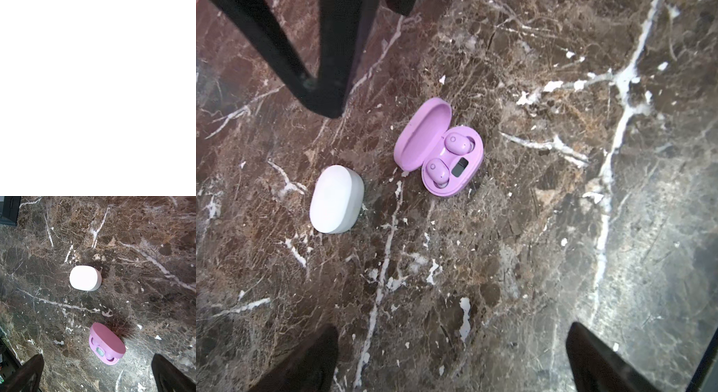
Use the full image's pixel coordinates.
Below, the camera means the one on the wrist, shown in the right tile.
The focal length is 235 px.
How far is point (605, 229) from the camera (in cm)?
17.2
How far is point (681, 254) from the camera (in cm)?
15.8
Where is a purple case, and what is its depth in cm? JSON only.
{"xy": [441, 156], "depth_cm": 19.7}
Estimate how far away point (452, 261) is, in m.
0.199
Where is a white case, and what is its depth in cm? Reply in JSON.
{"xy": [336, 199], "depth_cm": 21.1}
